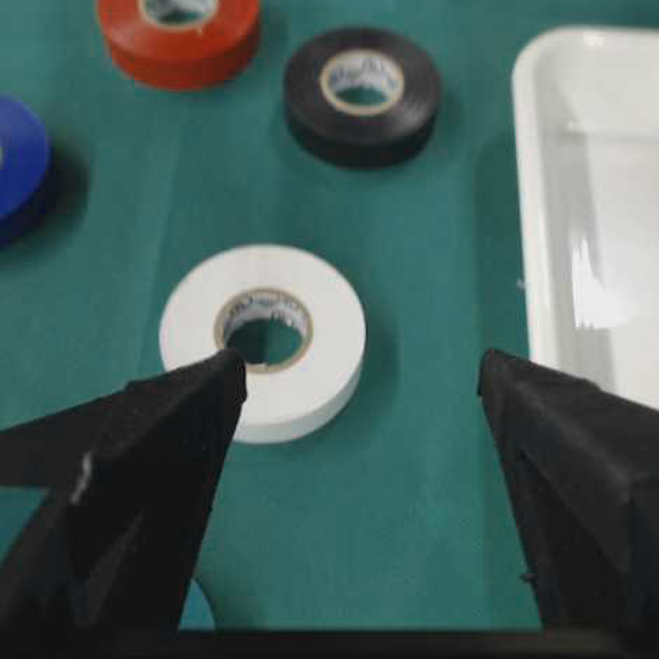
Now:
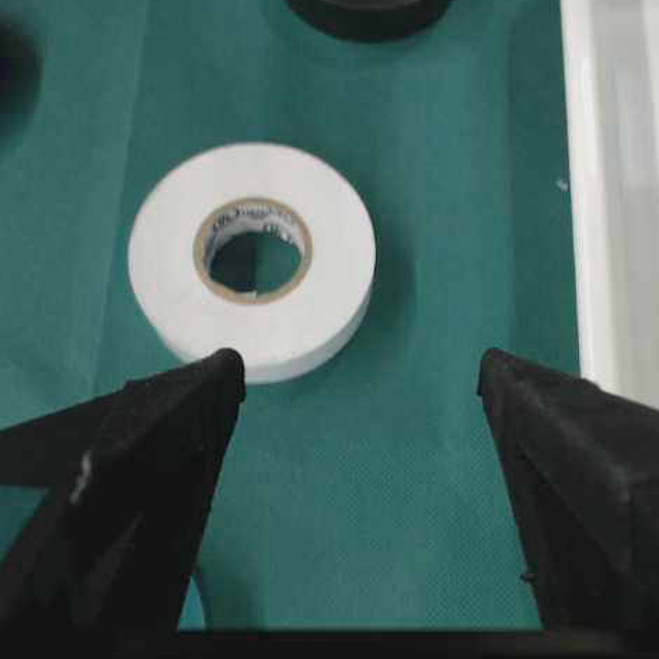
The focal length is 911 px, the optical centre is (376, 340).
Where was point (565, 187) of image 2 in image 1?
[522, 284]
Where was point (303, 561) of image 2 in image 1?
[301, 592]
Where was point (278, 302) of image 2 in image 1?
[283, 371]
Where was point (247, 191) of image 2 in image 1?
[259, 283]
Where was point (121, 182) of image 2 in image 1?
[152, 278]
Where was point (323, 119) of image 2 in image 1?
[322, 230]
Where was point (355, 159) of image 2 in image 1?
[349, 261]
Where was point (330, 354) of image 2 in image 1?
[326, 417]
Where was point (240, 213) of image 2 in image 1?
[253, 302]
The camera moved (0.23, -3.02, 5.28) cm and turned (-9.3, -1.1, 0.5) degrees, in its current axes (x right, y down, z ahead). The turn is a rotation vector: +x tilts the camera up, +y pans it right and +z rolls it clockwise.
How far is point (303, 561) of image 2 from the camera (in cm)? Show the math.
In image 1: (301, 592)
Lens distortion: small
Corrected for the turn = (301, 592) rotated by (9.3, 1.1, -0.5) degrees = (322, 439)
Shift in y = 439 − 561 = -122 px
Pixels from centre = 439 − 340 = 99 px
Depth = (focal length × move down − pixels from centre × move ahead) / shift = (911 × (-3.02) − 99 × 5.28) / (-122) = (-2751.22 − 522.72) / (-122) = -3273.94 / (-122) = 26.8 cm
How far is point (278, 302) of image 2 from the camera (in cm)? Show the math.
In image 1: (283, 371)
Lens distortion: small
Corrected for the turn = (283, 371) rotated by (9.3, 1.1, -0.5) degrees = (300, 223)
Shift in y = 223 − 302 = -79 px
Pixels from centre = 223 − 340 = -117 px
Depth = (focal length × move down − pixels from centre × move ahead) / shift = (911 × (-3.02) − (-117) × 5.28) / (-79) = (-2751.22 − (-617.76)) / (-79) = -2133.46 / (-79) = 27.0 cm
